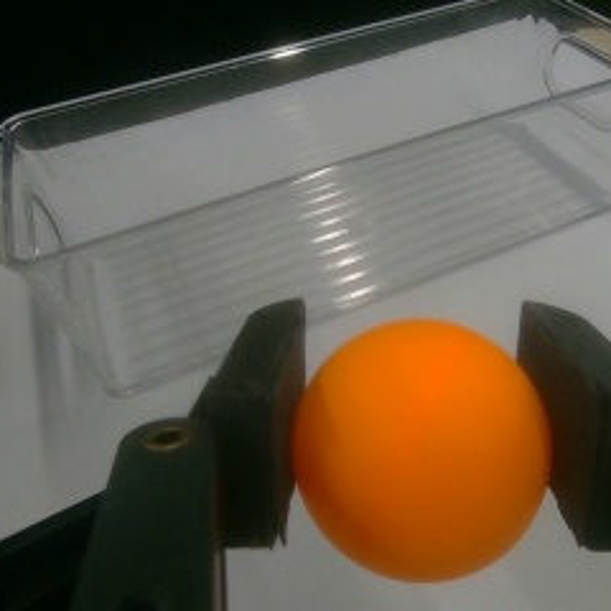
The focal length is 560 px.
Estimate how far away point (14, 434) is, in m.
0.207
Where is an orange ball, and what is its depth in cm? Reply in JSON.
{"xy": [423, 451], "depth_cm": 6.3}
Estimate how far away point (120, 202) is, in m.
0.259
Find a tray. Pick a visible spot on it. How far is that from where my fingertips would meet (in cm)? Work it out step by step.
Where the fingertips would meet: pixel (404, 337), depth ≈ 11.2 cm
Tray: pixel (314, 171), depth ≈ 18.6 cm
Forward = object depth - fingertip depth = 18.6 - 11.2 = 7.4 cm
Right of the fingertips ≈ -2.4 cm
Down from the fingertips ≈ -5.1 cm
Total distance = √(forward² + right² + down²) = √(7.4² + (-2.4)² + (-5.1)²) = 9.3 cm
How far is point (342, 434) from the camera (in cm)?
6.8
